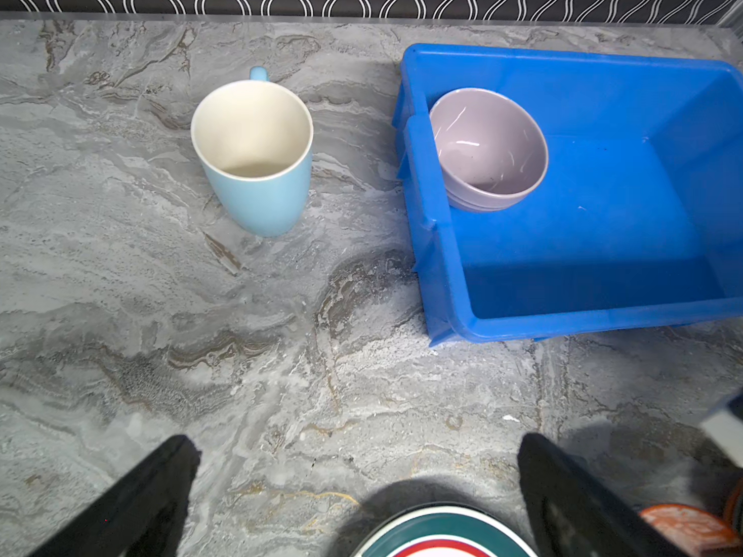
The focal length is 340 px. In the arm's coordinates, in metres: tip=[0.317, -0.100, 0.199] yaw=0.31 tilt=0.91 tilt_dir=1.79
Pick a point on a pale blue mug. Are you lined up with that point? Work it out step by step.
Pale blue mug: at (253, 120)
Going straight down, the gripper lands at: (326, 442)
Error right in the picture ≈ -0.068 m
Error up in the picture ≈ 0.218 m
Picture right, in the arm's axes = (cos(yaw), sin(yaw)) = (cos(0.31), sin(0.31)) = (0.952, 0.305)
Picture up, in the arm's axes = (-sin(yaw), cos(yaw)) = (-0.305, 0.952)
Move = error right × picture right + error up × picture up = -0.068 × (0.952, 0.305) + 0.218 × (-0.305, 0.952) = (-0.131, 0.187) m
Goal = tip + move = (0.317, -0.100) + (-0.131, 0.187) = (0.186, 0.087) m
Length of the move = √((-0.131)² + 0.187²) = 0.228 m
Lined up (within 0.02 m)? 0.228 ≥ 0.02, so no
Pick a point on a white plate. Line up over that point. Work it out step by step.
White plate: at (445, 545)
Going straight down, the gripper lands at: (326, 442)
Error right in the picture ≈ 0.084 m
Error up in the picture ≈ -0.062 m
Picture right, in the arm's axes = (cos(yaw), sin(yaw)) = (cos(0.31), sin(0.31)) = (0.952, 0.305)
Picture up, in the arm's axes = (-sin(yaw), cos(yaw)) = (-0.305, 0.952)
Move = error right × picture right + error up × picture up = 0.084 × (0.952, 0.305) + (-0.062) × (-0.305, 0.952) = (0.099, -0.033) m
Goal = tip + move = (0.317, -0.100) + (0.099, -0.033) = (0.416, -0.133) m
Length of the move = √(0.099² + (-0.033)²) = 0.104 m
Lined up already (within 0.02 m)? 0.104 ≥ 0.02, so no
